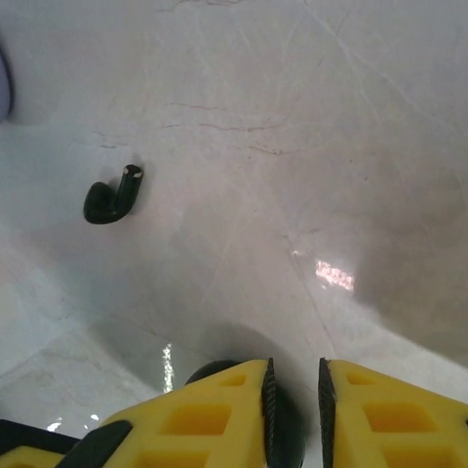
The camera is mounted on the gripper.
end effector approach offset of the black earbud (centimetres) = 7
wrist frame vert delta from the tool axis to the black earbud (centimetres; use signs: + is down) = -2
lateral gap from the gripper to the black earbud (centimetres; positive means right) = -7
